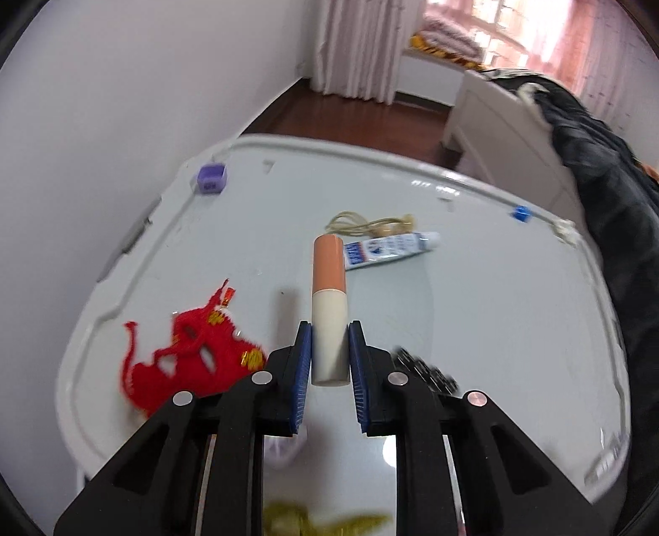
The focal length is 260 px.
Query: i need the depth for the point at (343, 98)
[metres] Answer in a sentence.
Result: Measured from the camera, the point at (343, 98) is 1.534 metres away.
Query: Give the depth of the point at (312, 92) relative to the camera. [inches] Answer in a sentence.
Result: From where the picture was taken, the point at (312, 92) is about 60.8 inches away.
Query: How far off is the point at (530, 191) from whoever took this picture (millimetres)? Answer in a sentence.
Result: Measured from the camera, the point at (530, 191) is 540 millimetres away.
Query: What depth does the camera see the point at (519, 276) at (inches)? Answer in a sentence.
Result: The distance between the lens and the point at (519, 276) is 9.4 inches.
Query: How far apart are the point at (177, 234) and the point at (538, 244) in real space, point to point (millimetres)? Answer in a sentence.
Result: The vector from the point at (177, 234) to the point at (538, 244) has a length of 446 millimetres.
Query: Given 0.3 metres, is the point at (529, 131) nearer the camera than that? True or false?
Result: false
